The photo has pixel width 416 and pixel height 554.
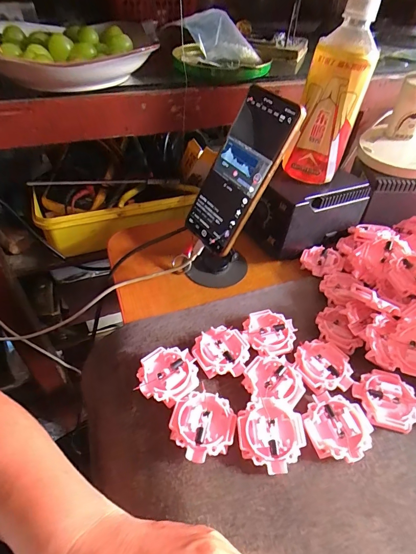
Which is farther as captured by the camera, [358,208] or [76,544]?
[358,208]

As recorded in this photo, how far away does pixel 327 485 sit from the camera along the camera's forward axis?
0.868 ft

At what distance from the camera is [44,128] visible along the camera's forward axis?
368 mm

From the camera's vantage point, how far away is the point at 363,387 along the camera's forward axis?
0.31 m

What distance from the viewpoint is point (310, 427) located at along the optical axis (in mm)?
283

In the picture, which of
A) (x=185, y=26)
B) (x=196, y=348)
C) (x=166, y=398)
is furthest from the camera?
(x=185, y=26)

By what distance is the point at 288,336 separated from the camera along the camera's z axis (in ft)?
1.14

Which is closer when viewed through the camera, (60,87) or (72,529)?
(72,529)

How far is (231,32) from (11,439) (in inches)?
21.88

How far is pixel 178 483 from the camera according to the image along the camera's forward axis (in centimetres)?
26.0

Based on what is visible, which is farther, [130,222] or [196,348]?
[130,222]

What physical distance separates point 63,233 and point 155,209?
0.14m

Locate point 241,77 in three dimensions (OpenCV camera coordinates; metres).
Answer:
(0.043, -0.255, 0.435)

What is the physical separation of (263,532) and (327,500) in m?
0.06

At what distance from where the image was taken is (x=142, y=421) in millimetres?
296

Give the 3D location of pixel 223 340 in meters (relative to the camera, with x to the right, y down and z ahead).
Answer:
(0.016, 0.064, 0.344)

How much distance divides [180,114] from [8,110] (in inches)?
7.48

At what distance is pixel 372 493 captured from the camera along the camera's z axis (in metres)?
0.26

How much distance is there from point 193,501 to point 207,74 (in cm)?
46.7

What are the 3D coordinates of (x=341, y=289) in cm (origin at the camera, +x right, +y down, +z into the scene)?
(15.6, 1.5, 39.9)

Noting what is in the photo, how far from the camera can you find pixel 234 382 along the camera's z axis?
0.32m

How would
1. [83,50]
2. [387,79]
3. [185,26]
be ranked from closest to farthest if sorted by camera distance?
1. [83,50]
2. [185,26]
3. [387,79]

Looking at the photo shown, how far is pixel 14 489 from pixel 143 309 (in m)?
0.20
